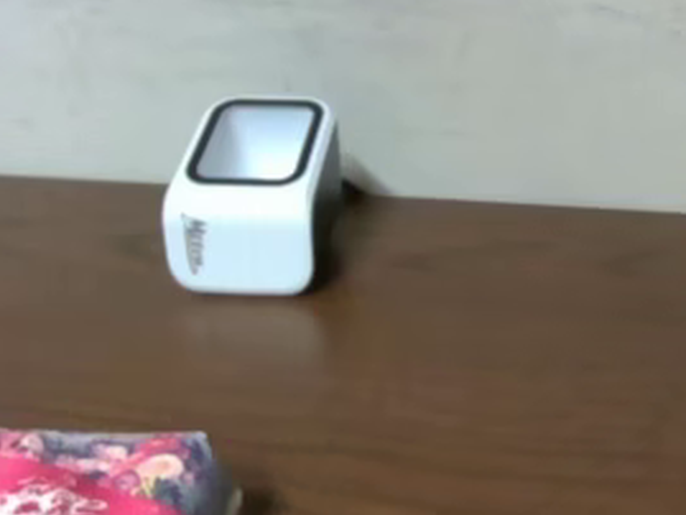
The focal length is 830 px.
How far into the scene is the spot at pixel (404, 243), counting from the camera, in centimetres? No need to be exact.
Roughly 57 centimetres

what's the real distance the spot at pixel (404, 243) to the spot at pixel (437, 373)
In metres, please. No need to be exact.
Roughly 0.16 metres

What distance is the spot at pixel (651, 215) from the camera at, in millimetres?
Roughly 576 millimetres

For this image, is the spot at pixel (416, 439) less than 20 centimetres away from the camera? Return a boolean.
False

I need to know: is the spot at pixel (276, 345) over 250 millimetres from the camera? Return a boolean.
True

